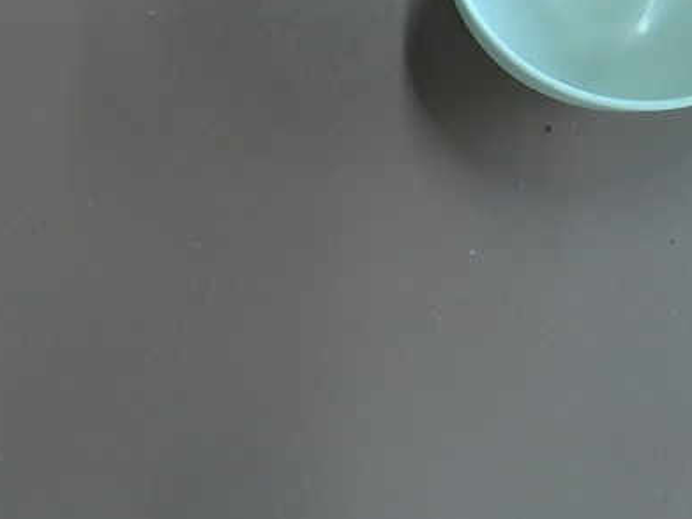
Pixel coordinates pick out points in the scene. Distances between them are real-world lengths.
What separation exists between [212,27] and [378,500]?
0.202 metres

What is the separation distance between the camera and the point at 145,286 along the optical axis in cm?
32.7

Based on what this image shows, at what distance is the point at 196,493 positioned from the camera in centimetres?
32.5

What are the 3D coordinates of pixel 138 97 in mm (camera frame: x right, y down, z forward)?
(-86, -67, 329)

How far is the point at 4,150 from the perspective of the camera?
12.86 inches

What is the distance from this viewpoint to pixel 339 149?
0.331 m

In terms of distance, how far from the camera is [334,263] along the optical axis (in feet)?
1.082

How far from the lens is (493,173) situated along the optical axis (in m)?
0.333

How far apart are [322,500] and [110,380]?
0.097 meters

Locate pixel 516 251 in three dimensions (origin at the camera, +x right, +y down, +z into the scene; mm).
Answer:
(67, -3, 332)

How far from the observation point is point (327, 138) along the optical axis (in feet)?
1.087

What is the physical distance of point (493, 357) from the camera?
331mm

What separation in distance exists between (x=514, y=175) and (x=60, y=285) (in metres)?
0.189

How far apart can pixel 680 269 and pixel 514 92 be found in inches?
3.74

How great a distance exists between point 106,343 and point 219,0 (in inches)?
5.85

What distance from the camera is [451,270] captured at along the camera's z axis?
33.1 cm

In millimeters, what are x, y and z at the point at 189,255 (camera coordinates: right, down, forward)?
(-63, -2, 328)

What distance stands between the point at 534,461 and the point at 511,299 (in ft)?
0.208
